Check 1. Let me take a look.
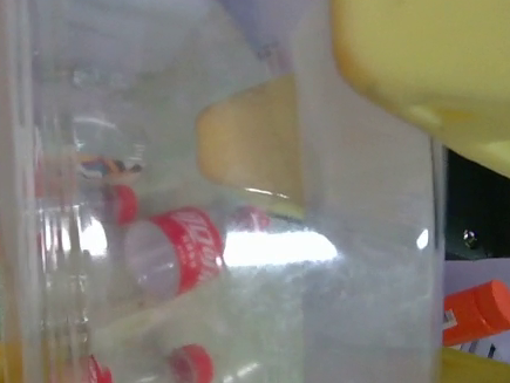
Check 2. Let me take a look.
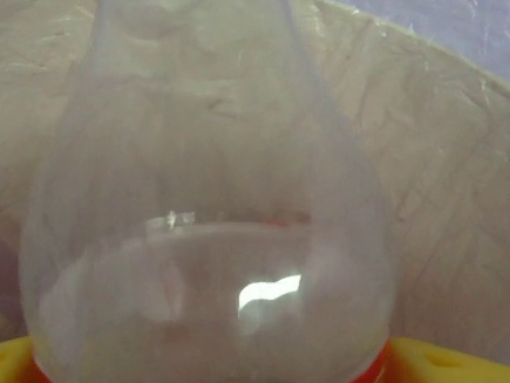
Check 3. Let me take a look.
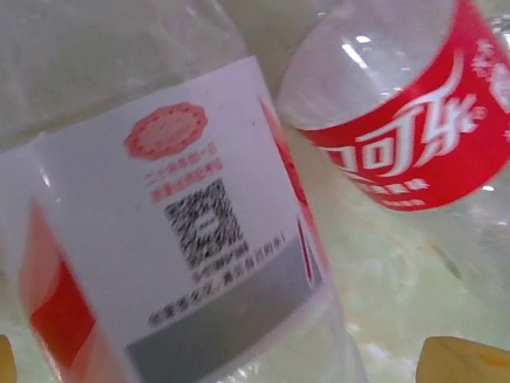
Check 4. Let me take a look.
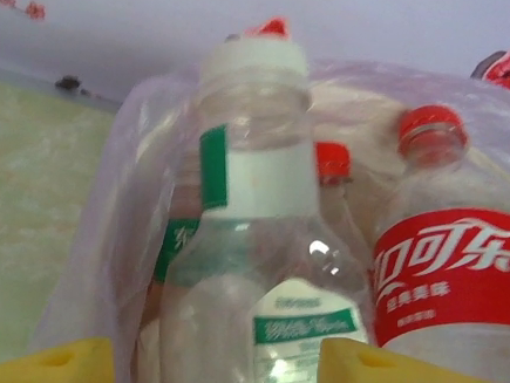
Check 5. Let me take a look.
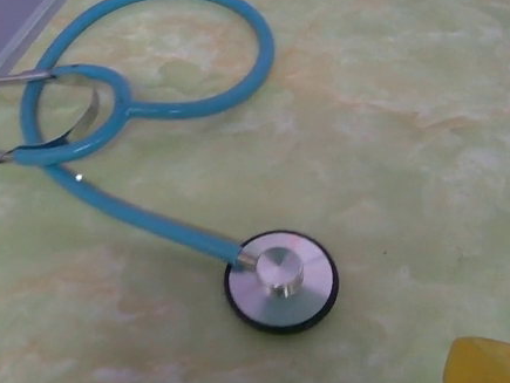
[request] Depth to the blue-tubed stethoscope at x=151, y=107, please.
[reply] About 23.0 centimeters.
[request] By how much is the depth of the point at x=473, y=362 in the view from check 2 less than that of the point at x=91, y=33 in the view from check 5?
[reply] 21.6 centimeters.
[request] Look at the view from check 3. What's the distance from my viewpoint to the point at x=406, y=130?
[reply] About 12.3 centimeters.
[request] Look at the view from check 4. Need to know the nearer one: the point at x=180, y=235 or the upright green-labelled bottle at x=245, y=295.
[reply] The upright green-labelled bottle at x=245, y=295.
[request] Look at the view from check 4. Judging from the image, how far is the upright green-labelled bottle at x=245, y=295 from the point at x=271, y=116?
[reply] About 6.0 centimeters.
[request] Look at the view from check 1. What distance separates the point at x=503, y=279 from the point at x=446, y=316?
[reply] About 17.2 centimeters.
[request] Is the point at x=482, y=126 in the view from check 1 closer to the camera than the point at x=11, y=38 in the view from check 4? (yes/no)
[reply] Yes.
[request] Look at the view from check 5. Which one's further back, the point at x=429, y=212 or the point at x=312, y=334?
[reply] The point at x=429, y=212.
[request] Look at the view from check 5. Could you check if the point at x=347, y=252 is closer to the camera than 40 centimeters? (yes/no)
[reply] Yes.
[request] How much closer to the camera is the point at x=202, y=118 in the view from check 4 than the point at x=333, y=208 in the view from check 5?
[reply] 5.0 centimeters.
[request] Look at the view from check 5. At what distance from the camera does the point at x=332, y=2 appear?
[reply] About 30.2 centimeters.
